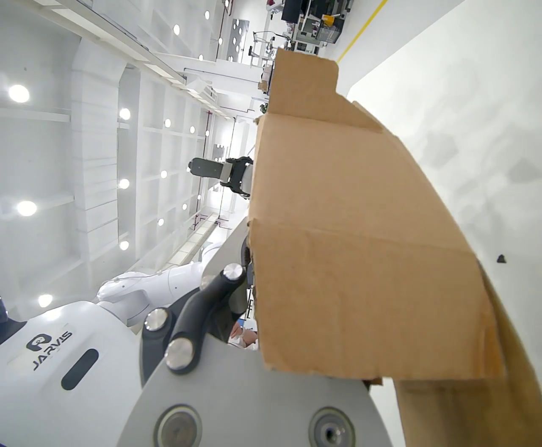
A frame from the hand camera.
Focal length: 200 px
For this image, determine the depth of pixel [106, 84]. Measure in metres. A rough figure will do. 3.60 m.
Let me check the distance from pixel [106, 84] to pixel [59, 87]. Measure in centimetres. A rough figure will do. 79 cm.
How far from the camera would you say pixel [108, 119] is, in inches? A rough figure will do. 150 in.
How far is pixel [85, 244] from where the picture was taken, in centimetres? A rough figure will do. 368 cm.
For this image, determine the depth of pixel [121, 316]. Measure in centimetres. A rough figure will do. 47 cm.
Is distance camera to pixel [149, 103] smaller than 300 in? Yes.
